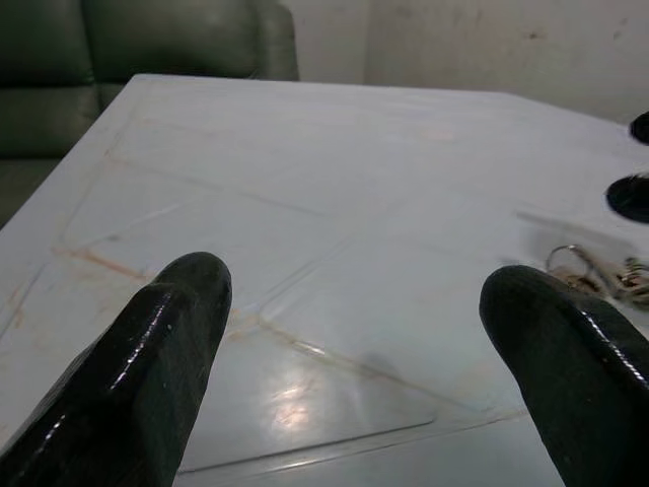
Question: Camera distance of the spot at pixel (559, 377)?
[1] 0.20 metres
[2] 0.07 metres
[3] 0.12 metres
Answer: 2

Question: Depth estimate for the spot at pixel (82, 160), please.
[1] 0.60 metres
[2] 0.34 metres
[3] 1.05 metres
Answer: 2

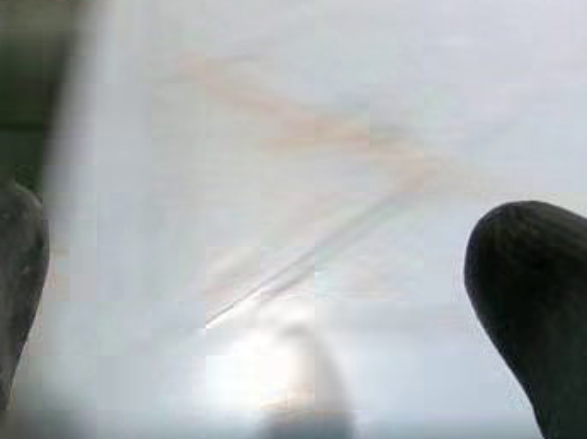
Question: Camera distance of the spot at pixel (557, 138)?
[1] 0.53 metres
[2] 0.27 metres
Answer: 2

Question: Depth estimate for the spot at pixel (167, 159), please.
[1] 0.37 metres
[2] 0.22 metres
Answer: 2

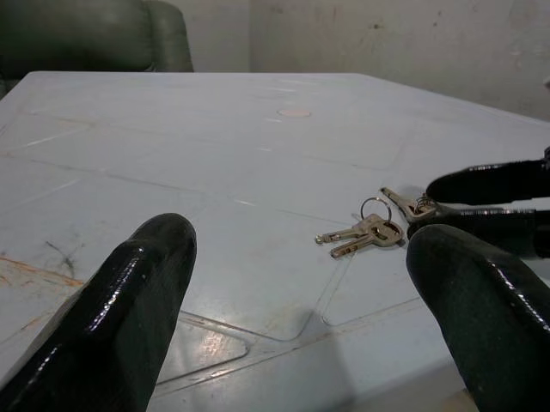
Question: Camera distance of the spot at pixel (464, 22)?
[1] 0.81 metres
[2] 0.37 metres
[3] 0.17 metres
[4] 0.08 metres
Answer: 1

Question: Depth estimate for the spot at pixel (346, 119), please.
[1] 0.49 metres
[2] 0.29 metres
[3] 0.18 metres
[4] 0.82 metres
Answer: 1

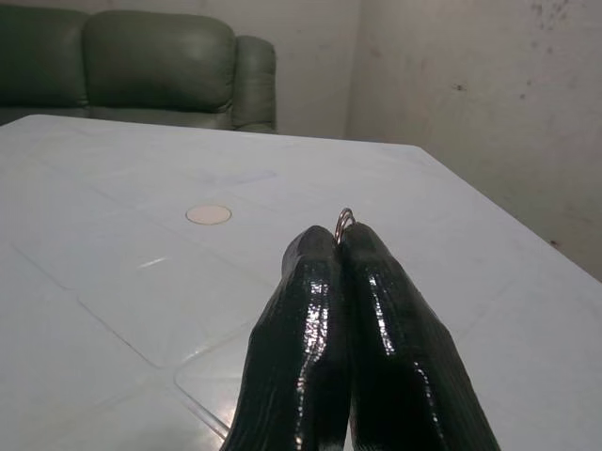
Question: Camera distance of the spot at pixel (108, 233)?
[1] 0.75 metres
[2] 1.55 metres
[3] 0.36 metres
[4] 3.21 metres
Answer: 3

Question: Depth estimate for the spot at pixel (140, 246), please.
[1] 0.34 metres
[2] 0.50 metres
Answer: 1

